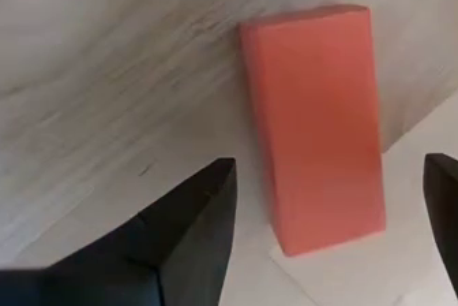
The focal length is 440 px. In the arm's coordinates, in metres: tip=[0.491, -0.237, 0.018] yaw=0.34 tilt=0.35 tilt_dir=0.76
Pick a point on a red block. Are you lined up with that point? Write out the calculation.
Red block: at (314, 127)
Going straight down, the gripper lands at: (323, 171)
Gap right in the image ≈ -0.003 m
Gap up in the image ≈ 0.012 m
Image right, in the arm's axes = (cos(yaw), sin(yaw)) = (cos(0.34), sin(0.34)) = (0.943, 0.333)
Image up, in the arm's axes = (-sin(yaw), cos(yaw)) = (-0.333, 0.943)
Move = gap right · image right + gap up · image up = -0.003 · (0.943, 0.333) + 0.012 · (-0.333, 0.943) = (-0.007, 0.010) m
Goal = tip + move = (0.491, -0.237) + (-0.007, 0.010) = (0.484, -0.227) m
Distance to move = √((-0.007)² + 0.010²) = 0.012 m
Lined up (within 0.02 m)? 0.012 < 0.02, so yes
